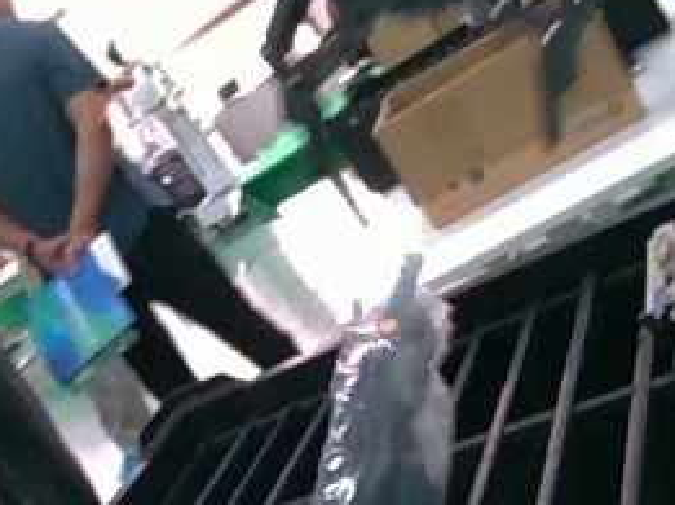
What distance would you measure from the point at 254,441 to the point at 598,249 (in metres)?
0.28

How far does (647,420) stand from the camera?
1.531 feet

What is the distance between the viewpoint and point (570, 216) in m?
1.17

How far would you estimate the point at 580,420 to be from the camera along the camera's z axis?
49.7 centimetres

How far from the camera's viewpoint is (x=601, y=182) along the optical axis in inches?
46.71

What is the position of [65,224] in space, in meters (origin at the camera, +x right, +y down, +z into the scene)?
(-0.639, -0.066, 2.348)

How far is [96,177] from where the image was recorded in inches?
89.77

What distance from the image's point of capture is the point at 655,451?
45.8 centimetres

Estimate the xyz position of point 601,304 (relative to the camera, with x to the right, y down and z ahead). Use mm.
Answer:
(153, 32, 613)

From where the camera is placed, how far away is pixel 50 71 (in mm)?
2286

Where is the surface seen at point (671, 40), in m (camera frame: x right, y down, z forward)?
(0.493, -0.313, 1.599)

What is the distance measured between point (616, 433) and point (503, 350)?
163mm

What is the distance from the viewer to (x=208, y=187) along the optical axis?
626.6 cm

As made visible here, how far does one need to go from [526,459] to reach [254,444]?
270mm

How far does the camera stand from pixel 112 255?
2.32 meters
